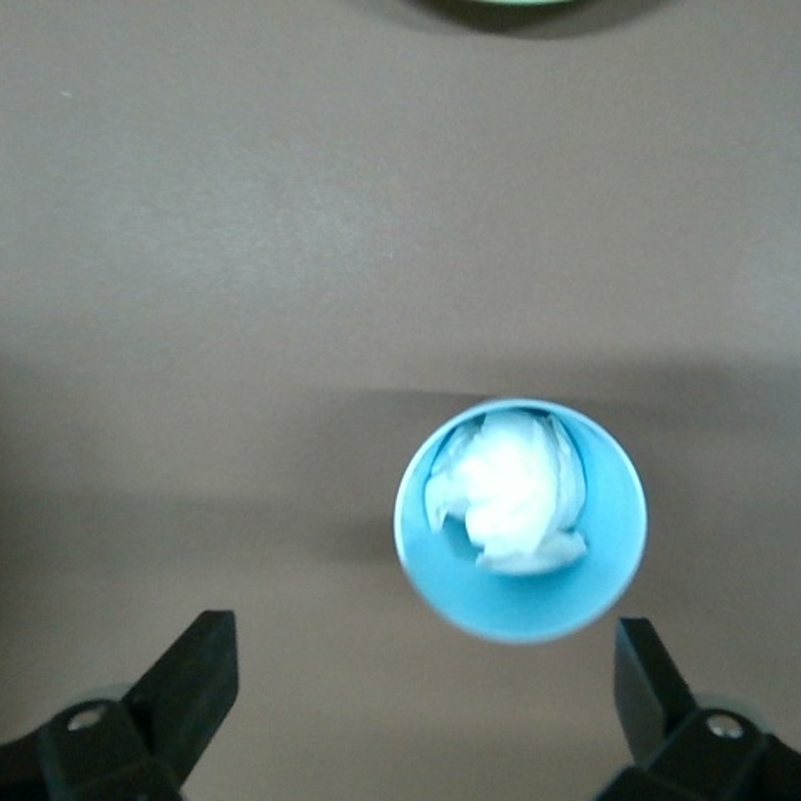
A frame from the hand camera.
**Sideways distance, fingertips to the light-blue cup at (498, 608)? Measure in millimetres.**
Right: 21 mm.

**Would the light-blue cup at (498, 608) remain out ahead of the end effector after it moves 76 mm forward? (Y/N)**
N.

